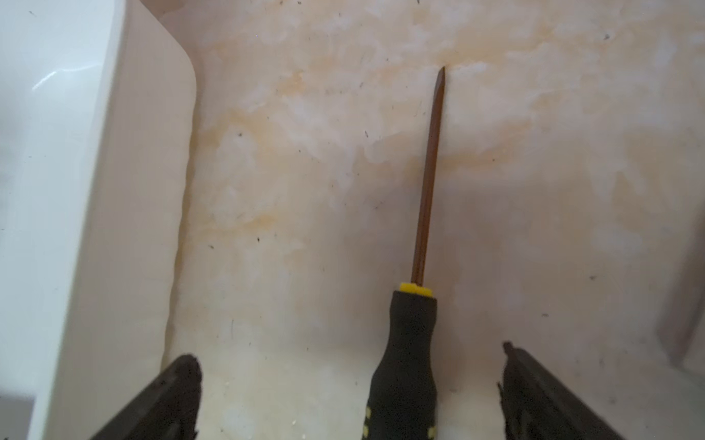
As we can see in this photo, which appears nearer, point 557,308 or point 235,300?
point 557,308

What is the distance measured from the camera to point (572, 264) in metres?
0.142

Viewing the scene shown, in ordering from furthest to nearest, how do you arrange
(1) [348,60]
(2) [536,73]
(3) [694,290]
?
(1) [348,60], (2) [536,73], (3) [694,290]

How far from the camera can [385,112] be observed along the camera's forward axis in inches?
6.65

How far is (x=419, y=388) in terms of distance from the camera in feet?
0.439

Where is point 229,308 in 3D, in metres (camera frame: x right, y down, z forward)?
(-0.060, 0.040, 0.173)

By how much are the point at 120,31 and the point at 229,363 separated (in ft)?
0.472

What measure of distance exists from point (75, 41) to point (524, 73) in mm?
259

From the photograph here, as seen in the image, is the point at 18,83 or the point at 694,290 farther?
the point at 18,83

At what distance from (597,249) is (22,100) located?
1.109ft

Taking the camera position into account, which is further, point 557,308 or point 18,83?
point 18,83

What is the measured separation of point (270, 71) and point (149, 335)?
13.8cm

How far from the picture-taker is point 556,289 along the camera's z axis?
0.142m

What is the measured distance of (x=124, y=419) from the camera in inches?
2.89

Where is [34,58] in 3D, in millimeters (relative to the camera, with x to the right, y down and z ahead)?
(-205, -98, 211)

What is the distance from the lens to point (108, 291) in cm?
13.1

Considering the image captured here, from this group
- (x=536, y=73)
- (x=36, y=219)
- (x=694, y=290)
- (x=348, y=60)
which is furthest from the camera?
(x=36, y=219)

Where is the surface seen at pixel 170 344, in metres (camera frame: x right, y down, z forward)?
(-0.090, 0.057, 0.177)

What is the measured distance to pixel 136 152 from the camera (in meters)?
0.143

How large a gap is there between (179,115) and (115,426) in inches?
5.67

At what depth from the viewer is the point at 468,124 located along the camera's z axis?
0.521 ft

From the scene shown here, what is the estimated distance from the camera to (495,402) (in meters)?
0.142
